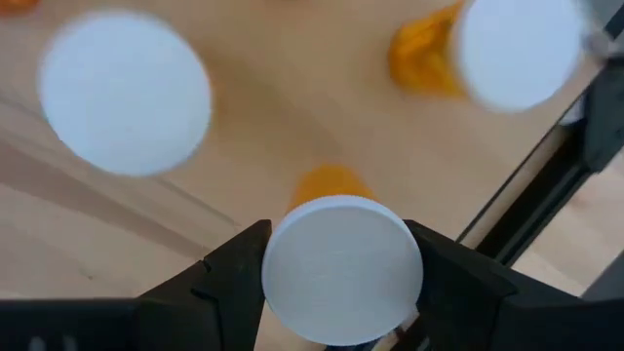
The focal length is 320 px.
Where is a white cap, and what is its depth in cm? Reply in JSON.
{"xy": [124, 88], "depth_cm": 8.9}
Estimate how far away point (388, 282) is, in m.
0.087
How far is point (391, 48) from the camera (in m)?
0.163
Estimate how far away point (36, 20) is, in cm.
13.6
